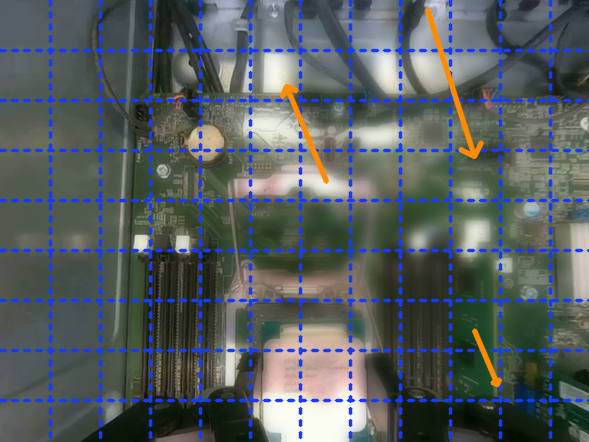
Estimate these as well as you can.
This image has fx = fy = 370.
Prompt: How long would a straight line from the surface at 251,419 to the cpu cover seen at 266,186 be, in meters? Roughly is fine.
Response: 0.09 m.

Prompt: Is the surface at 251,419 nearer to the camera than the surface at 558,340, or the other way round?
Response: The surface at 251,419.

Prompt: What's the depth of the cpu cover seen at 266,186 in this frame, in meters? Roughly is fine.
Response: 0.15 m.

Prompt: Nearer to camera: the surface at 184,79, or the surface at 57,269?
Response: The surface at 57,269.

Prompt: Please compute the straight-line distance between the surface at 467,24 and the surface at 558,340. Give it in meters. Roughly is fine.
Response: 0.19 m.

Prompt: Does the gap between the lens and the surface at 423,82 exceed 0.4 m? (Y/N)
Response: N.

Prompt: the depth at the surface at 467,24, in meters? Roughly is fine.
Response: 0.22 m.

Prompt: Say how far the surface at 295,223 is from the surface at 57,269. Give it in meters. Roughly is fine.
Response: 0.11 m.

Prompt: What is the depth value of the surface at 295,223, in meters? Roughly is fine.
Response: 0.19 m.

